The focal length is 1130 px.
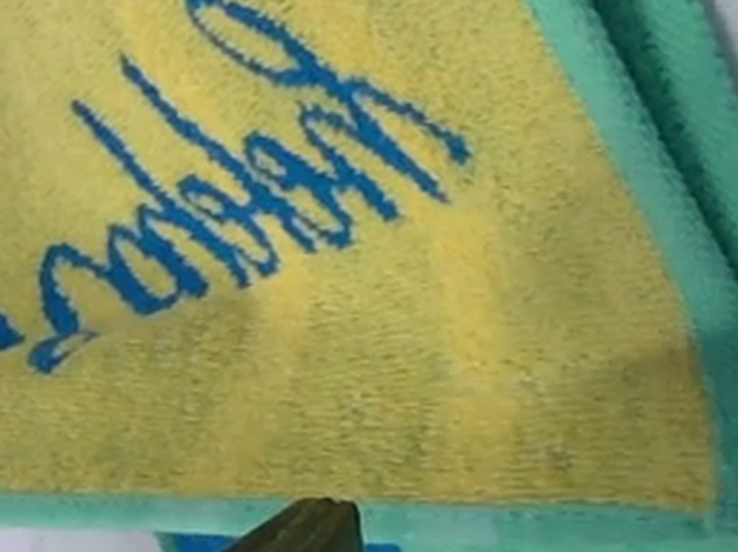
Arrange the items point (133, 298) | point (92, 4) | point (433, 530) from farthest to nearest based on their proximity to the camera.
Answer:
1. point (133, 298)
2. point (92, 4)
3. point (433, 530)

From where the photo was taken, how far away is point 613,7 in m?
0.136

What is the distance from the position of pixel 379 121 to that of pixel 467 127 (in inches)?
0.69

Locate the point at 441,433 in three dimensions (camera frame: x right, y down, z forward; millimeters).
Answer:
(12, 25, 176)

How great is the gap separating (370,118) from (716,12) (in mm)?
60

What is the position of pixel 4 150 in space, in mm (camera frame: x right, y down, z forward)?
(-85, -29, 287)

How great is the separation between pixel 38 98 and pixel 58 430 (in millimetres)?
76

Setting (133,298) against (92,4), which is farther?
(133,298)

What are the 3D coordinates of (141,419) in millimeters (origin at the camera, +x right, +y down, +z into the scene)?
(-42, 27, 220)

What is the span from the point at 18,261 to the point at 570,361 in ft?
0.581

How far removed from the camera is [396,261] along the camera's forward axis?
0.597 feet

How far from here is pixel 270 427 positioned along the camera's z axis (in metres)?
0.198

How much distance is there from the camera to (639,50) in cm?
13.5

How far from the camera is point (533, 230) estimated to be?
0.157 m

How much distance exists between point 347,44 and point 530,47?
34 millimetres

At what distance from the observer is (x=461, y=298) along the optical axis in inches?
6.82

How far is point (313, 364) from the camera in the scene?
0.654ft

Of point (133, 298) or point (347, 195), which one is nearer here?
point (347, 195)

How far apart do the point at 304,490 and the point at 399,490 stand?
0.059 feet

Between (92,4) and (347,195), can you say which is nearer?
(347,195)

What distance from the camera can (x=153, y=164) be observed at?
23.2 cm

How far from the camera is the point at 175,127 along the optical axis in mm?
220

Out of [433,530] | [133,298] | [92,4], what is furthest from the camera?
[133,298]
